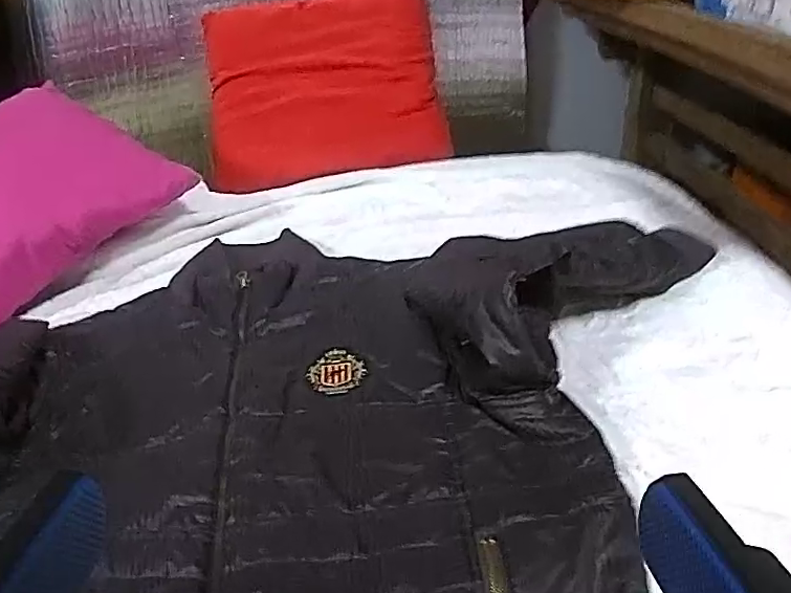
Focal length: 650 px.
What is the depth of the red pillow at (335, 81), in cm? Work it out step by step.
Actual span: about 38.7 cm
Edge pixels: (213, 102), (433, 65)
Span in the image = sqrt((433 - 213)^2 + (102 - 65)^2) = 223 px
Depth = focal length * actual span / span in the image = 650 * 38.7 / 223 = 112.8 cm
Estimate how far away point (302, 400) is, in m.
0.50
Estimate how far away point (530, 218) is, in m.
0.77
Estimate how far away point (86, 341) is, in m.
0.61
